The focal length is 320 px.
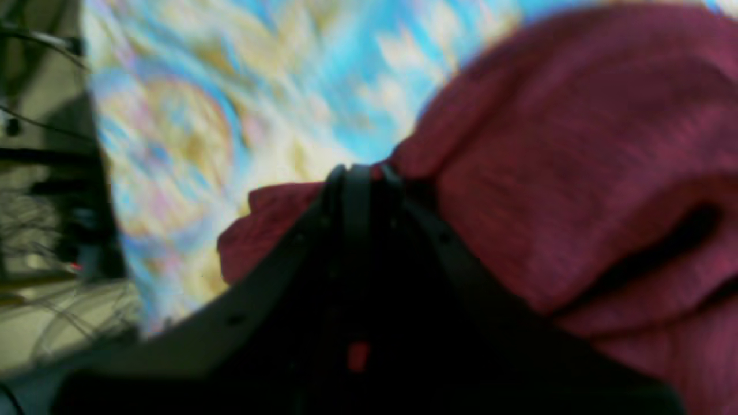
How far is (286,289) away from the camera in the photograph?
65 mm

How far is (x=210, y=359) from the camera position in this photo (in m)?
0.05

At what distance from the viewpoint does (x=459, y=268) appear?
0.236 ft

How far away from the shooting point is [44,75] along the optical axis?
3.641 feet

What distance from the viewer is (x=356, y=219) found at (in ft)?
0.31

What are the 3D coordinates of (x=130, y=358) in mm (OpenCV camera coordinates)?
(-36, 23, 48)

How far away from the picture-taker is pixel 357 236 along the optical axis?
3.69 inches

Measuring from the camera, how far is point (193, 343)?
0.166 ft

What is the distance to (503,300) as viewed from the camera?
6.3 centimetres

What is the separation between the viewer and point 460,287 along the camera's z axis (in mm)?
66
